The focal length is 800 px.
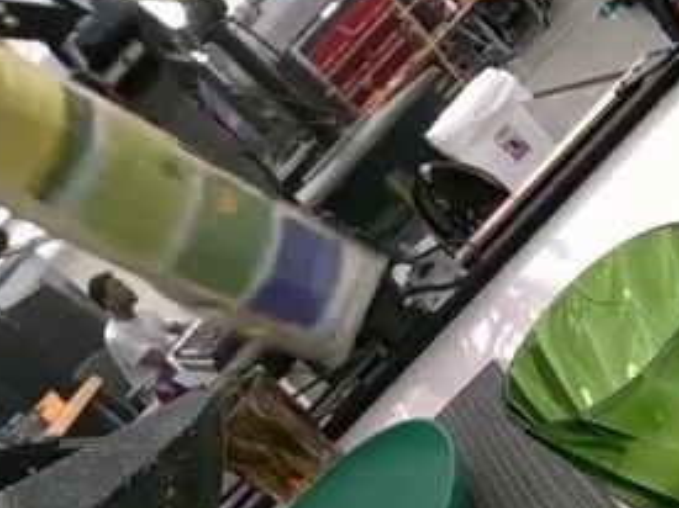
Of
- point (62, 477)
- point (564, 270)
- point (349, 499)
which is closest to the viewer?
point (62, 477)

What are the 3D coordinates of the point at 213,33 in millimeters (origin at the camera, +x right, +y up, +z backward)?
(-249, 445, -1659)

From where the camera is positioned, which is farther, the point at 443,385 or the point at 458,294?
the point at 458,294

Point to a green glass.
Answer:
[655, 373]

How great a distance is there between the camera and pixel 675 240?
0.28 meters

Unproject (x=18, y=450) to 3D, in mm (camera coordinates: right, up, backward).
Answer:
(-308, -191, -787)

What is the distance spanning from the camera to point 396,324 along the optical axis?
2.679 feet

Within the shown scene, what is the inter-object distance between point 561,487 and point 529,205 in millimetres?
455

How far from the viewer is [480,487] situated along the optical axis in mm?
501

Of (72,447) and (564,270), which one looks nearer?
(564,270)

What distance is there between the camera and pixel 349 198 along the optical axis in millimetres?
1353

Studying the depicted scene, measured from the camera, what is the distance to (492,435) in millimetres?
542

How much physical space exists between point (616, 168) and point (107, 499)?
2.424 ft

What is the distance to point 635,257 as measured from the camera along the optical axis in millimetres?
293

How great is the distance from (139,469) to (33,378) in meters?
4.46

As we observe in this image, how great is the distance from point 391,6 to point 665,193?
4275 millimetres

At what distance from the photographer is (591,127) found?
859 mm

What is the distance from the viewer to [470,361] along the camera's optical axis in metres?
0.68
